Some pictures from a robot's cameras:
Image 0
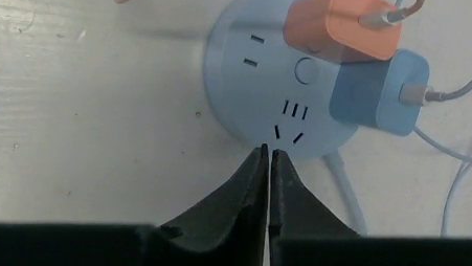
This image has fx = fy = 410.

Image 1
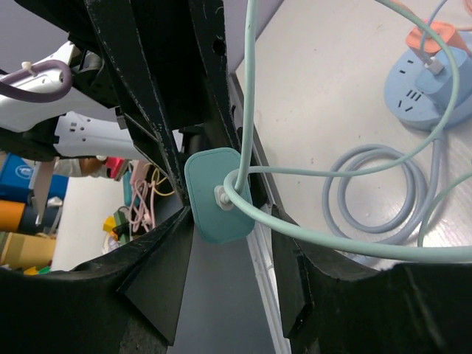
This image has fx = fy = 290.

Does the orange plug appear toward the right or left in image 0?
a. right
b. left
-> a
